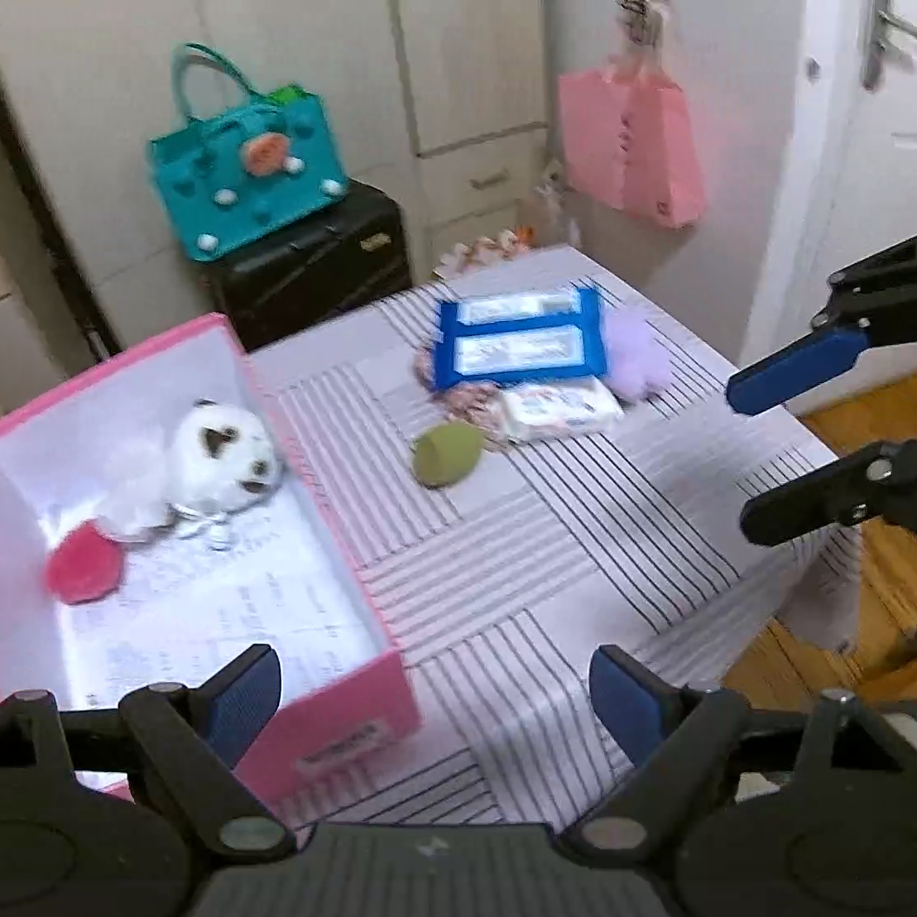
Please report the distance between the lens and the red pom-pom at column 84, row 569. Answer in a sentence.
In this image, the depth of the red pom-pom at column 84, row 569 is roughly 37.0 cm.
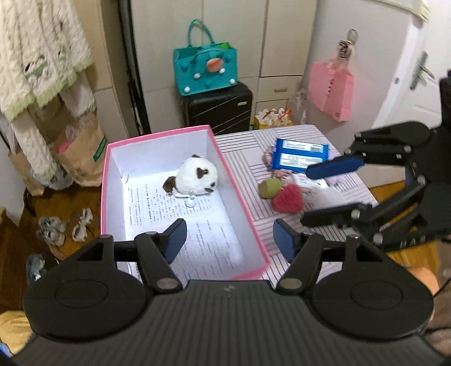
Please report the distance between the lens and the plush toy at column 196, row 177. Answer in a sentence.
In this image, the depth of the plush toy at column 196, row 177 is roughly 36.9 cm.
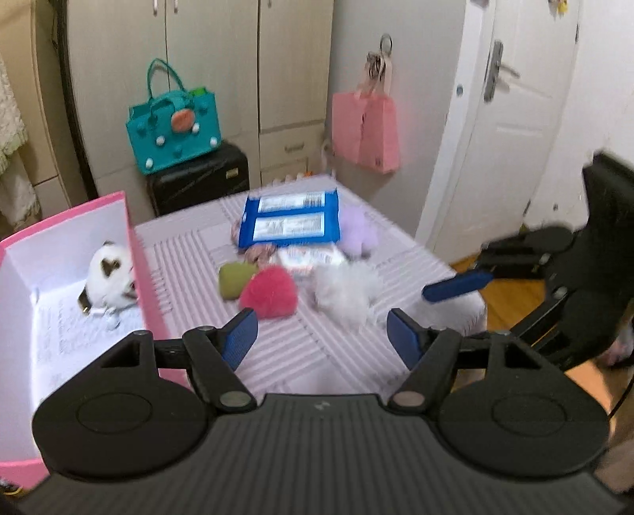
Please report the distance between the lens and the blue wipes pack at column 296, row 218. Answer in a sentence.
In this image, the depth of the blue wipes pack at column 296, row 218 is roughly 37.5 cm.
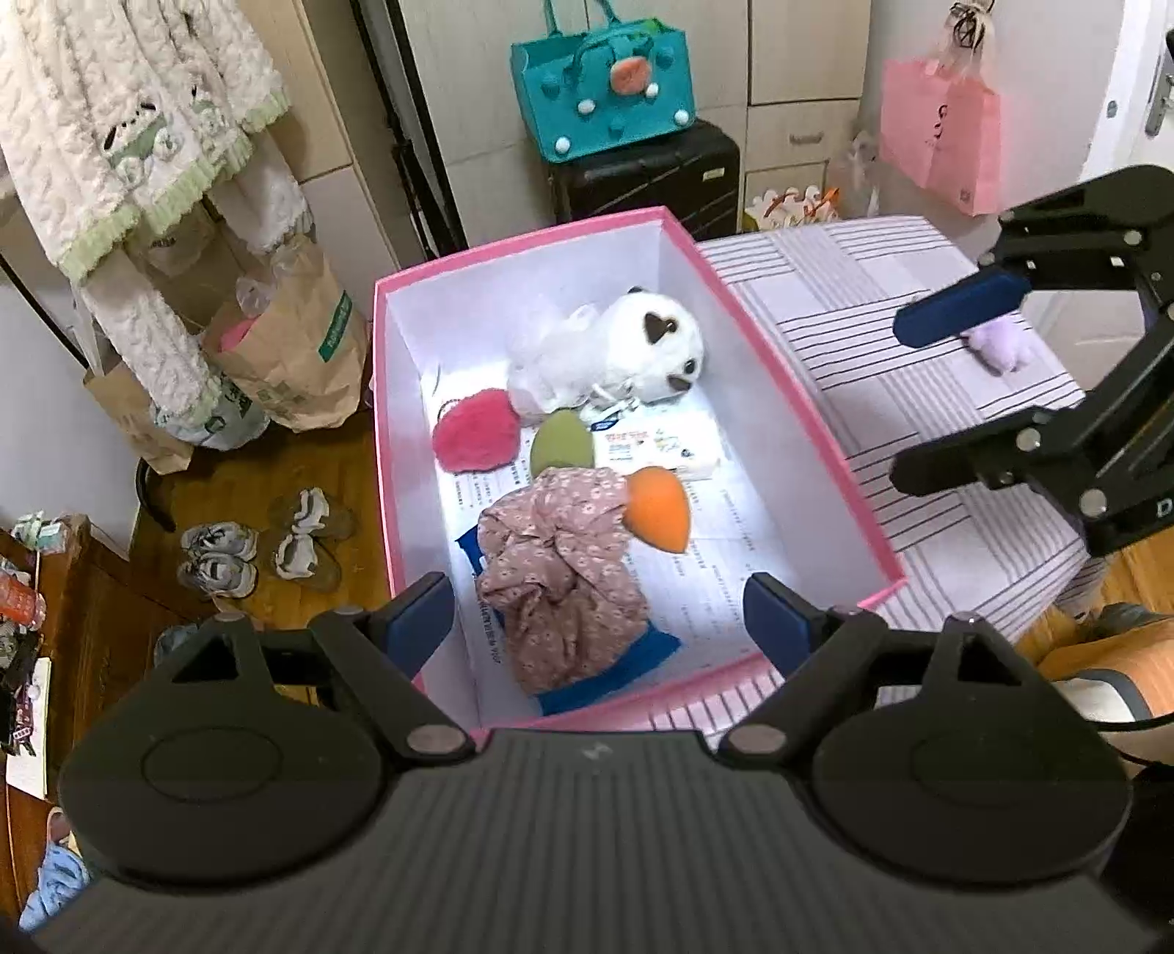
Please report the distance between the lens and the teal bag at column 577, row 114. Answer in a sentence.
In this image, the depth of the teal bag at column 577, row 114 is roughly 79.1 cm.
